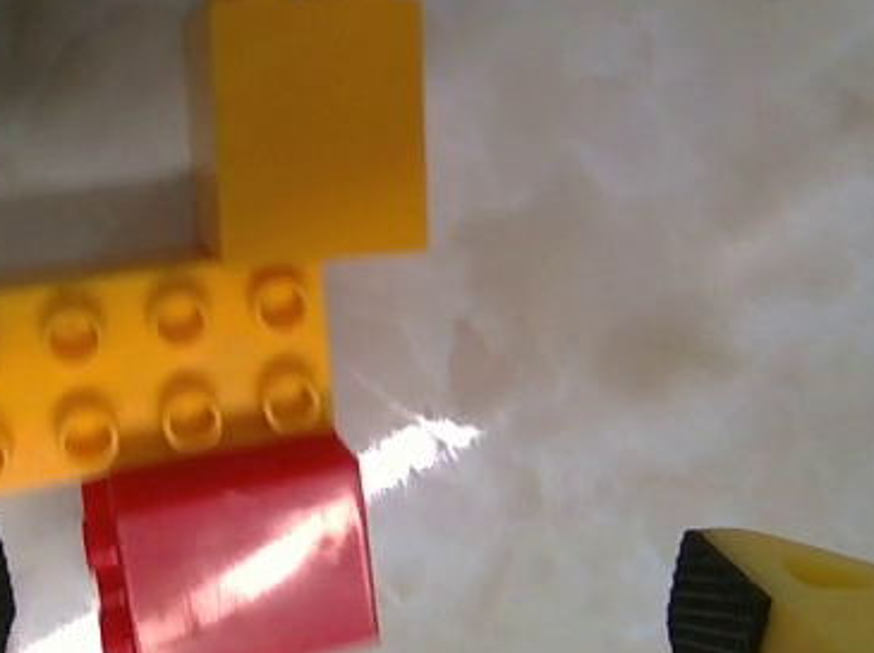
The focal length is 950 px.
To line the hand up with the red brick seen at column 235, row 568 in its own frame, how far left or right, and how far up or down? left 1.6 centimetres; down 3.7 centimetres
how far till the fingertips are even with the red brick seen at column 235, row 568 approx. 3.6 centimetres
